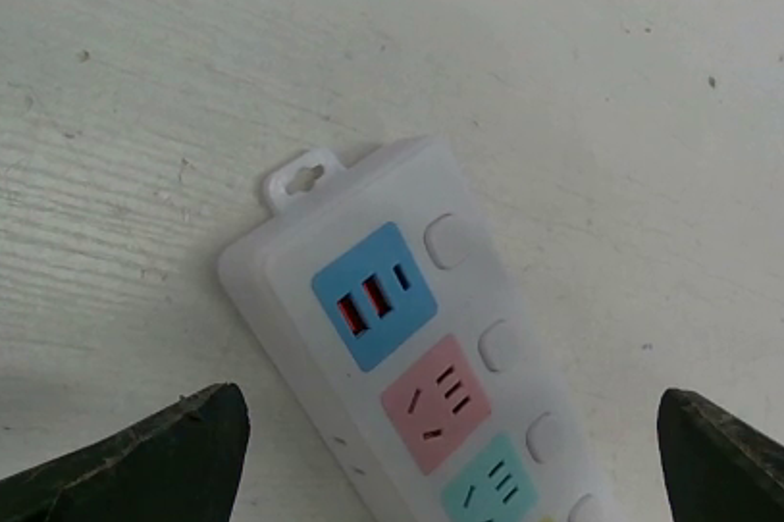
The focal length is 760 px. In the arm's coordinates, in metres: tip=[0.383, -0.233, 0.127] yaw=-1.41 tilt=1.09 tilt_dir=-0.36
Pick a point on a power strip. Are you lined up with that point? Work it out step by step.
Power strip: at (378, 295)
Spot straight below the gripper: (221, 374)
Offset right in the image ≈ 0.034 m
Offset up in the image ≈ 0.024 m
Image right, in the arm's axes = (cos(yaw), sin(yaw)) = (cos(-1.41), sin(-1.41)) = (0.160, -0.987)
Image up, in the arm's axes = (-sin(yaw), cos(yaw)) = (0.987, 0.160)
Move = offset right × image right + offset up × image up = 0.034 × (0.160, -0.987) + 0.024 × (0.987, 0.160) = (0.029, -0.030) m
New position = tip + move = (0.383, -0.233) + (0.029, -0.030) = (0.412, -0.263) m
Distance to move = √(0.029² + (-0.030)²) = 0.042 m
Lined up (within 0.02 m)? 0.042 ≥ 0.02, so no
